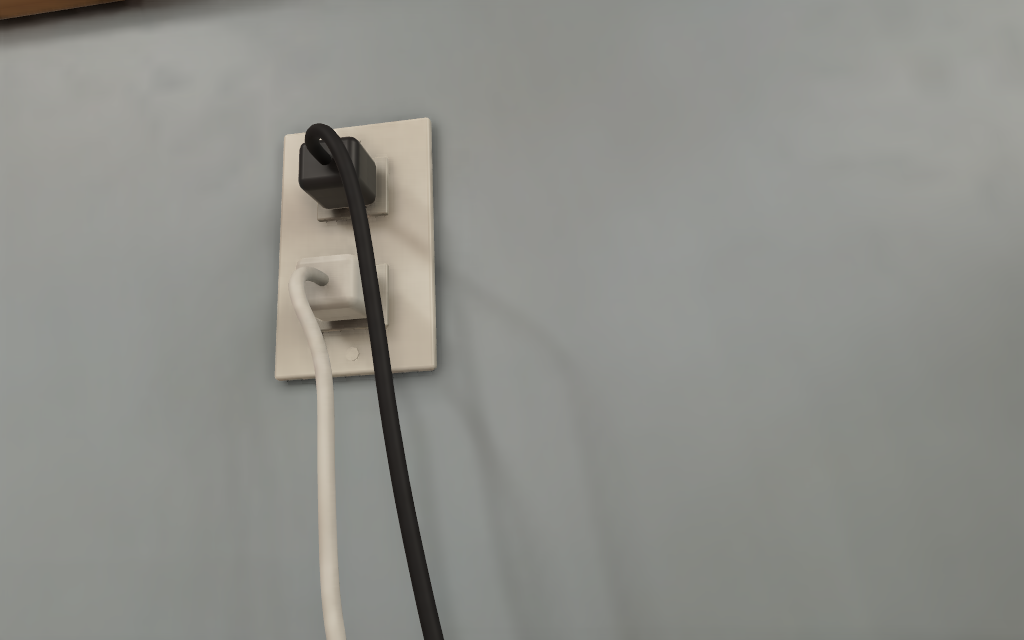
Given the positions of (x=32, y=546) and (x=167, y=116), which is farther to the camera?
(x=167, y=116)

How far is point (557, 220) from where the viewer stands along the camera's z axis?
249 millimetres

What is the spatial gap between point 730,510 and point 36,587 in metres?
0.29

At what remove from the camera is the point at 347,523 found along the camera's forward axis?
23.4cm

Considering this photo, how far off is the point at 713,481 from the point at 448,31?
0.24 meters

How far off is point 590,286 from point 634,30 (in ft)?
0.41

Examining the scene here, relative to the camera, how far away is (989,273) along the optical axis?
22.2 centimetres

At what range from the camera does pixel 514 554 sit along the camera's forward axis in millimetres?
223

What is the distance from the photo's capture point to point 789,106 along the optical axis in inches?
9.70

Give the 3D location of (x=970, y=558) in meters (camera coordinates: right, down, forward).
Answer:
(0.163, 0.085, 0.203)

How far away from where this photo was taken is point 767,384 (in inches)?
8.81

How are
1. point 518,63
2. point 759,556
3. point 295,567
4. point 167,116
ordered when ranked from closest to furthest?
point 759,556 → point 295,567 → point 518,63 → point 167,116

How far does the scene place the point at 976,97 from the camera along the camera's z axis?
237 mm

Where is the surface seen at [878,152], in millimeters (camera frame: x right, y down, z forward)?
(153, -70, 237)

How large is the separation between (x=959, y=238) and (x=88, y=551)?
1.261 feet

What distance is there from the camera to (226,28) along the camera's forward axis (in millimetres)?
295

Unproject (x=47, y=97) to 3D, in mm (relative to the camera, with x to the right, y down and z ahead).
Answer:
(-246, -118, 301)

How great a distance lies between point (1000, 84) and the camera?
236mm

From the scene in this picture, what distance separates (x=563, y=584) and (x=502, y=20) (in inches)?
9.97

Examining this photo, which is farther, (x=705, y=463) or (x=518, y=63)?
(x=518, y=63)

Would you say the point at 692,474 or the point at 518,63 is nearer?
the point at 692,474

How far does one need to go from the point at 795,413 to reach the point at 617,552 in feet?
0.29

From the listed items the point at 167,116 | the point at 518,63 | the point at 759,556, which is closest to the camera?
the point at 759,556
